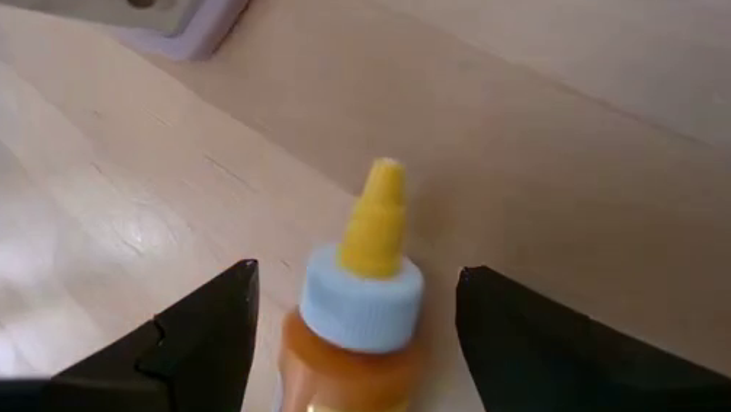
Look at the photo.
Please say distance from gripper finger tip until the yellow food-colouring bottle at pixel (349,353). about 1.7cm
